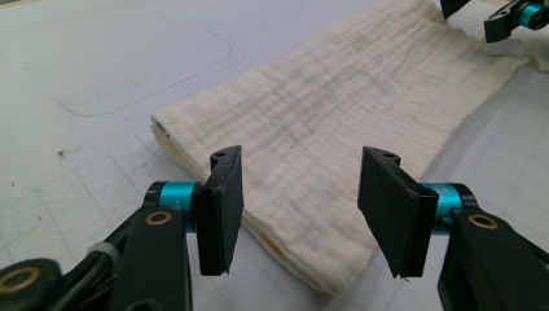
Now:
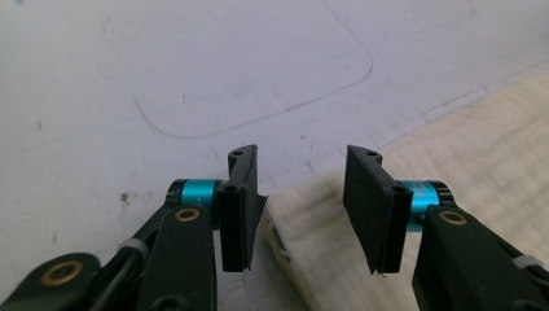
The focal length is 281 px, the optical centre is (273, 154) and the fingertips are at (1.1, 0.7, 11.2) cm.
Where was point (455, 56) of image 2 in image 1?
[291, 35]
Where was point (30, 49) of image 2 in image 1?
out of view
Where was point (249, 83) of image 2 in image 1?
[143, 77]
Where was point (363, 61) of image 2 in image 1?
[225, 49]
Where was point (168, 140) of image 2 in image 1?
[88, 118]
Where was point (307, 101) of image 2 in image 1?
[186, 78]
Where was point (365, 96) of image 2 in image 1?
[228, 67]
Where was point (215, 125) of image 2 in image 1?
[122, 103]
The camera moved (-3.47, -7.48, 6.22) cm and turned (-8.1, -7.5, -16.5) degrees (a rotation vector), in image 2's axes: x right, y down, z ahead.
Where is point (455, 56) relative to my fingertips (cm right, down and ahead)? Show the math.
Same point in image 1: (291, 35)
Lens distortion: small
Corrected for the turn = (291, 35) rotated by (8.1, 7.5, 16.5) degrees = (374, -2)
Parallax in x = 374 - 455 = -81 px
Pixels from centre = 374 - 273 = 101 px
Depth = (focal length * move right - pixels from centre * move ahead) / parallax = (281 * (-3.47) - 101 * 6.22) / (-81) = (-975.07 - 628.22) / (-81) = -1603.29 / (-81) = 19.8 cm
Right of the camera: about 13.0 cm
Down from the camera: about -7.0 cm
From the fingertips = (right, down, depth) - fingertips = (13.0, -7.0, 19.8) - (1.1, 0.7, 11.2) = (11.9, -7.7, 8.6) cm
If I closed now, would that point be between the fingertips? no
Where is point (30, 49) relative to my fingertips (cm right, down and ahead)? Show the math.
Same point in image 1: out of view, so can't triangulate
Estimated depth: about 15.0 cm
Right of the camera = (x - centre x) * depth / focal length = (30 - 273) * 15.0 / 281 = -13.0 cm
Down from the camera = (y - centre y) * depth / focal length = (49 - 154) * 15.0 / 281 = -5.6 cm
From the fingertips = (right, down, depth) - fingertips = (-13.0, -5.6, 15.0) - (1.1, 0.7, 11.2) = (-14.1, -6.3, 3.8) cm
If I closed now, would that point be between the fingertips? no
